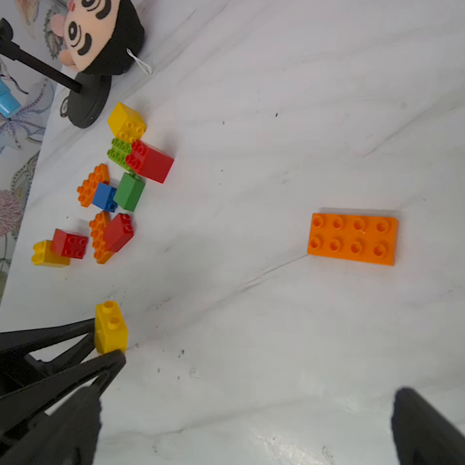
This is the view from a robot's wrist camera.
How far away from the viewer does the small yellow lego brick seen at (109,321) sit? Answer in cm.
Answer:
Around 23.5 centimetres.
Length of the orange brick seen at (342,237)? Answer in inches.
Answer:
Around 2.5 inches.
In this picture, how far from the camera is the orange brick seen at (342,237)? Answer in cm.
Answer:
Around 25.1 centimetres.
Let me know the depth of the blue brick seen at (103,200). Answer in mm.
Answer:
Around 448 millimetres.
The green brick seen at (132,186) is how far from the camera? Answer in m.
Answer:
Around 0.416 metres.
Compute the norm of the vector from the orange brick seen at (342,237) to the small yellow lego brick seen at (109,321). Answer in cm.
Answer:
Around 18.0 centimetres.
